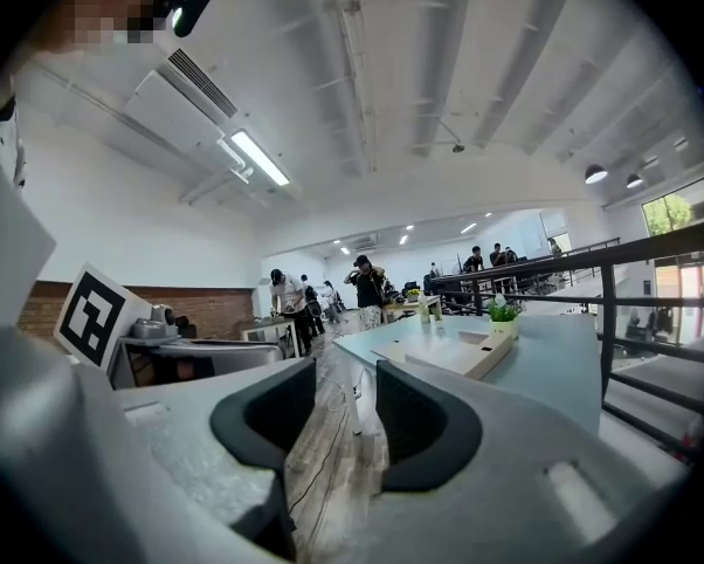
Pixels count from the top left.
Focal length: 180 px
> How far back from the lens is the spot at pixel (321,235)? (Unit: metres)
3.574 m.
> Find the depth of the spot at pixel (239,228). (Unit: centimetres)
332.4 cm.
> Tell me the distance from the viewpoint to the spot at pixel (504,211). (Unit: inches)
116.1 in.
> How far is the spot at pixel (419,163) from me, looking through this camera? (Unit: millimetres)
3223 mm.
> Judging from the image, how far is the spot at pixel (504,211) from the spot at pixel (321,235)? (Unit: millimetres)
4019 mm.
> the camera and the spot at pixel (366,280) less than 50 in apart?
No.
